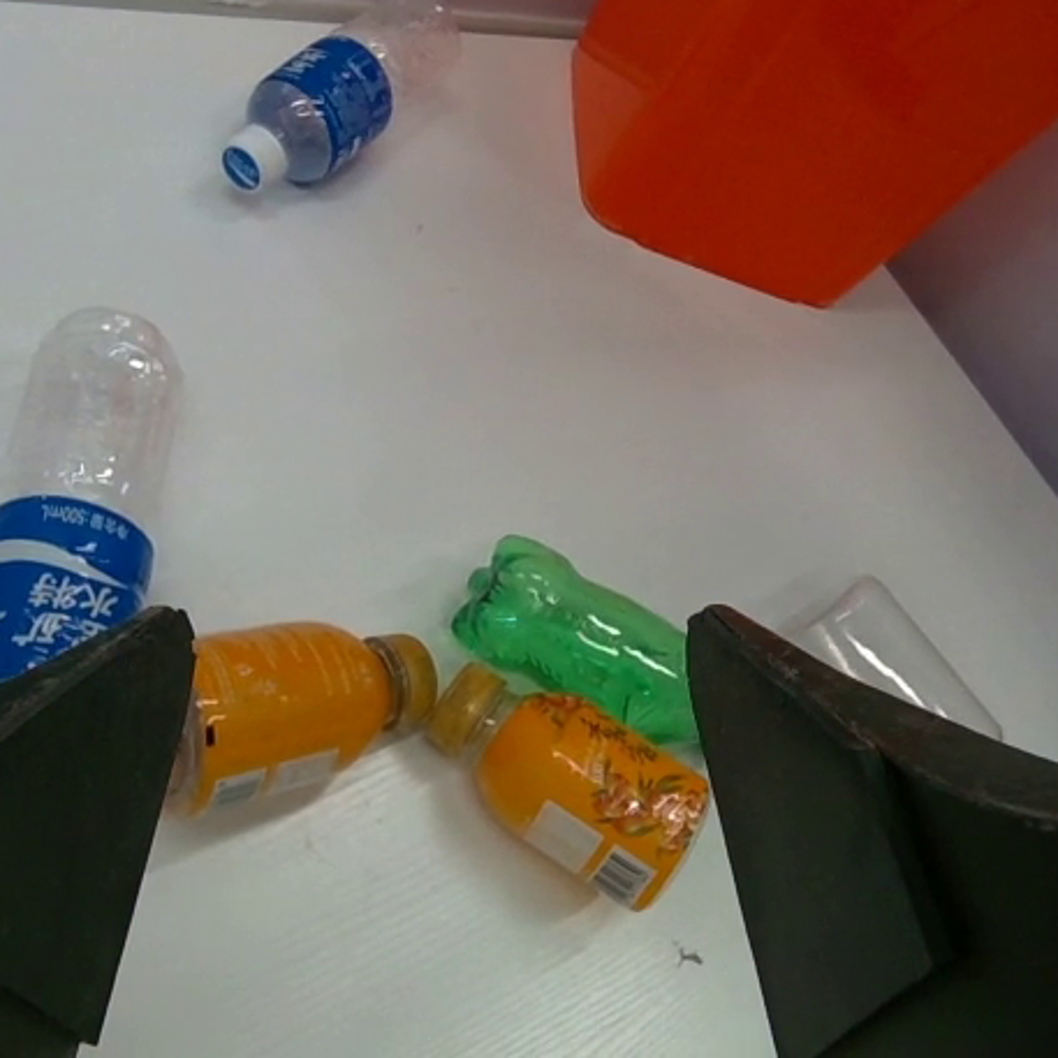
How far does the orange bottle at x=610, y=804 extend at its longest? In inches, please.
4.5 inches.

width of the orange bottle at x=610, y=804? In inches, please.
2.4 inches.

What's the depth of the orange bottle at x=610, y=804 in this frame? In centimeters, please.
35.5 centimeters.

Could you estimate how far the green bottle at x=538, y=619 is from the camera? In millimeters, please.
408 millimeters.

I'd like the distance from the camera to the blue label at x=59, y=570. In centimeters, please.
31.2 centimeters.

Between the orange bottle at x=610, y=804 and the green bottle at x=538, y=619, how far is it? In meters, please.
0.089 meters.

